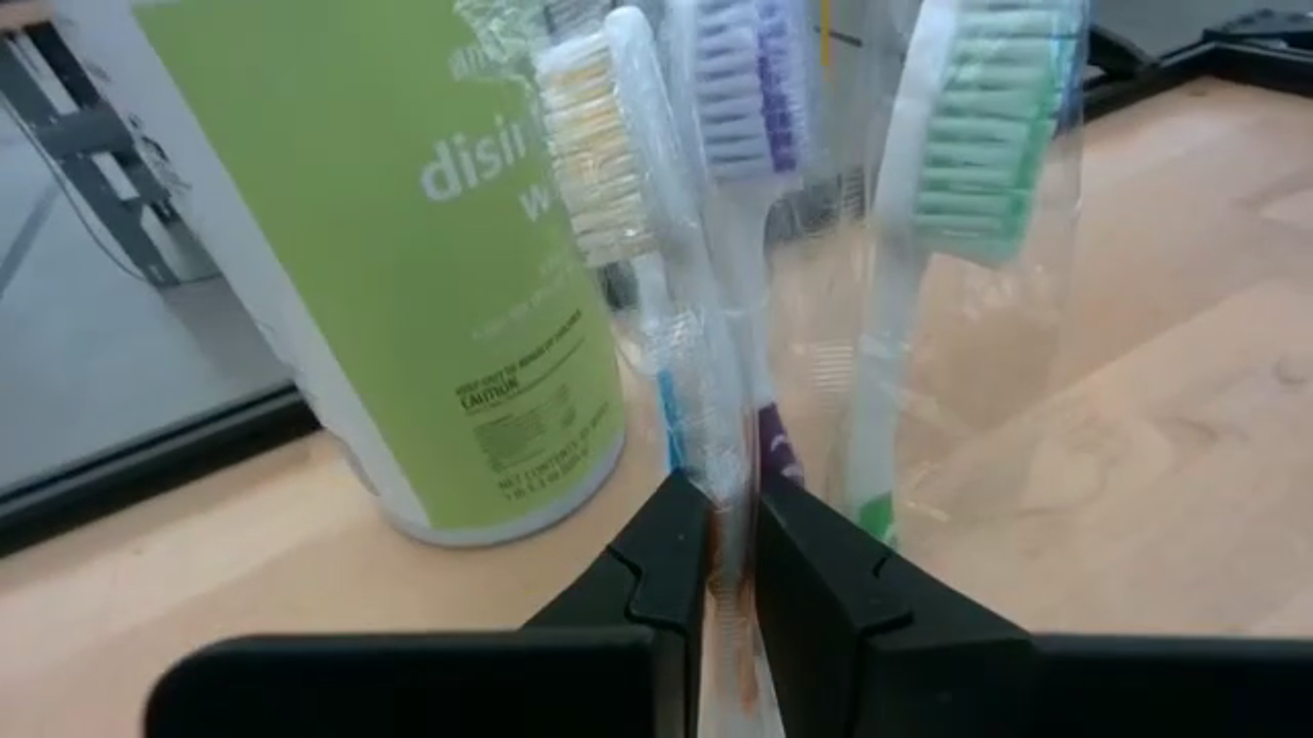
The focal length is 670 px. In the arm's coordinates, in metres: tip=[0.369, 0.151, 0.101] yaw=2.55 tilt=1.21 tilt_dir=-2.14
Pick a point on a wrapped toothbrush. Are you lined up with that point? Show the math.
Wrapped toothbrush: at (655, 267)
Where the gripper would land if lowered straight down: (723, 491)
Offset right in the picture ~ -0.008 m
Offset up in the picture ~ 0.004 m
Picture right, in the arm's axes = (cos(yaw), sin(yaw)) = (cos(2.55), sin(2.55)) = (-0.830, 0.558)
Picture up, in the arm's axes = (-sin(yaw), cos(yaw)) = (-0.558, -0.830)
Move = offset right * picture right + offset up * picture up = -0.008 * (-0.830, 0.558) + 0.004 * (-0.558, -0.830) = (0.004, -0.008) m
Goal = tip + move = (0.369, 0.151) + (0.004, -0.008) = (0.373, 0.143) m
Length of the move = sqrt(0.004**2 + (-0.008)**2) = 0.009 m
Lined up (within 0.02 m)? 0.009 < 0.02, so yes
